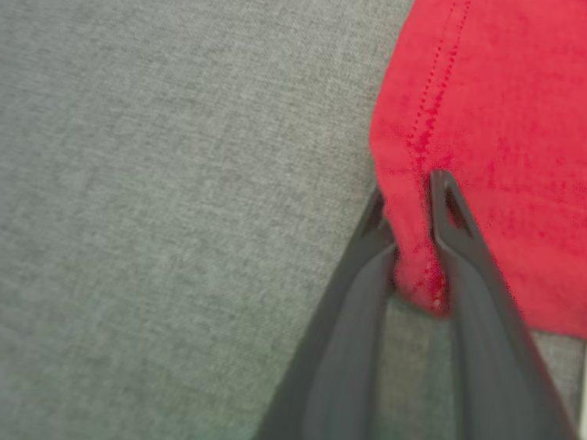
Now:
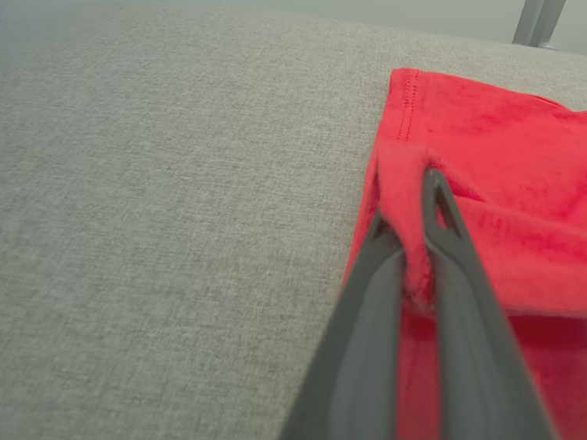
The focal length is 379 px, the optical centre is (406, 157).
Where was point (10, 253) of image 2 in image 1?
out of view
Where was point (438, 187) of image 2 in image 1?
on the gripper
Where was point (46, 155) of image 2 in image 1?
out of view
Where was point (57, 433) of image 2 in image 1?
[239, 37]
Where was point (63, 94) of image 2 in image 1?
out of view
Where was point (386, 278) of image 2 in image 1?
on the gripper
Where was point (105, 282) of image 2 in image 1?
out of view
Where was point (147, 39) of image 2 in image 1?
out of view
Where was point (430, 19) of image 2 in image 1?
out of view
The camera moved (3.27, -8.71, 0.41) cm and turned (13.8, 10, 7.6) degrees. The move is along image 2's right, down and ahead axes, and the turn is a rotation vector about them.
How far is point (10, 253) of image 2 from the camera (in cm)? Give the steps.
In image 1: out of view, so can't triangulate
Depth by eye ≈ 14.5 cm
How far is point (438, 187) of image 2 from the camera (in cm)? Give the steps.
In image 1: it moves with the camera, so can't triangulate
Depth by eye ≈ 9.3 cm
